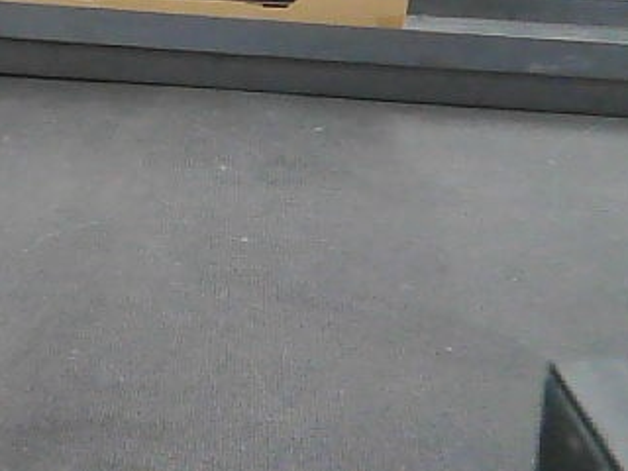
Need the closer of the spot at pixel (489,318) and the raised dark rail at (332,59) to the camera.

The spot at pixel (489,318) is closest.

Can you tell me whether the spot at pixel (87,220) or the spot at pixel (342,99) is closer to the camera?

Closer: the spot at pixel (87,220)

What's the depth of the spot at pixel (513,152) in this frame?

0.870 m from the camera.

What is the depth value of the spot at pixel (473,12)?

Maybe 1.035 m.

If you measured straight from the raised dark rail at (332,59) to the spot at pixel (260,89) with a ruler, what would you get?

About 0.076 m, straight-line.

